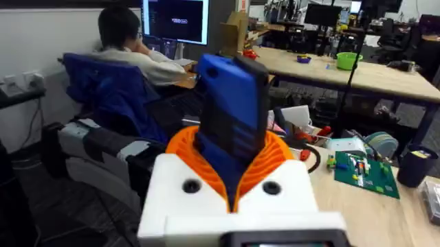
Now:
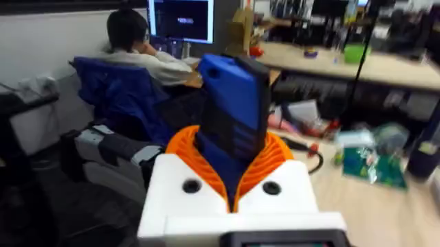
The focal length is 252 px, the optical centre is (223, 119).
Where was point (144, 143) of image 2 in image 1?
[131, 138]
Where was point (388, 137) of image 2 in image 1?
[378, 145]
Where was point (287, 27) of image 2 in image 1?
[280, 31]
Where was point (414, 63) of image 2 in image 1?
[403, 72]
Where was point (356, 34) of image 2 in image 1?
[348, 41]
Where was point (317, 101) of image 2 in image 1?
[309, 106]
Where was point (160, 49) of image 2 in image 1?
[153, 49]
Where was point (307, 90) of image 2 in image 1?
[299, 95]
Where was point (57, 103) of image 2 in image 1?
[43, 101]
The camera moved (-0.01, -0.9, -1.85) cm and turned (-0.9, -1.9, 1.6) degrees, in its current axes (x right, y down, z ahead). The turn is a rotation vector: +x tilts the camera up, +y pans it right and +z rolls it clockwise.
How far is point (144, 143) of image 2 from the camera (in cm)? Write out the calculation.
Match in image 1: (131, 138)
Lens distortion: small
Corrected for the turn = (131, 138) rotated by (0.9, 1.9, -1.6) degrees = (141, 136)
Shift in y = 136 - 143 = -7 px, too small to triangulate
Estimated depth ≈ 45.2 cm
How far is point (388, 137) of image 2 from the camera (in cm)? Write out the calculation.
Match in image 1: (378, 145)
Lens distortion: small
Corrected for the turn = (378, 145) rotated by (0.9, 1.9, -1.6) degrees = (390, 137)
Shift in x = 390 - 388 = 2 px, too small to triangulate
Estimated depth ≈ 99.9 cm
